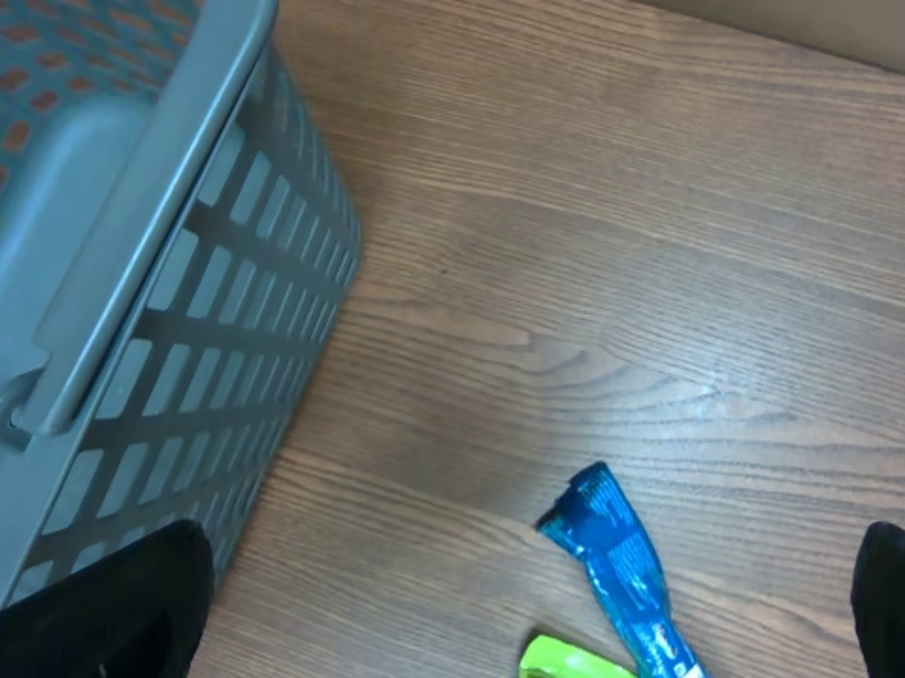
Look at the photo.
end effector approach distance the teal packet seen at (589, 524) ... 22 cm.
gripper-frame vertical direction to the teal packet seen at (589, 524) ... Down.
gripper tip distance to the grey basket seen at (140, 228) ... 13 cm.
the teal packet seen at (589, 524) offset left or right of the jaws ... 4 cm right.
